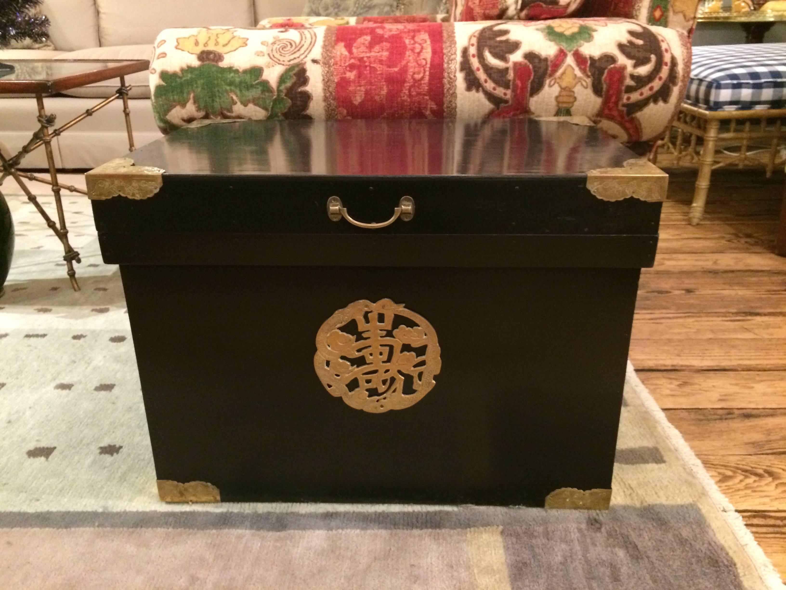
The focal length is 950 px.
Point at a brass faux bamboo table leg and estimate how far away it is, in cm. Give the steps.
Position in the image: (57, 198)
Edges: (38, 94), (75, 289)
Apparent size = √((75 - 38)² + (289 - 94)²) = 198 px
Physical size ≈ 40.8 cm
Distance = focal length · physical size / apparent size = 950 · 40.8 / 198 = 195.8 cm
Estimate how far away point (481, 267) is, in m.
1.191
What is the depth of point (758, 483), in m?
1.365
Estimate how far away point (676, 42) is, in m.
1.412
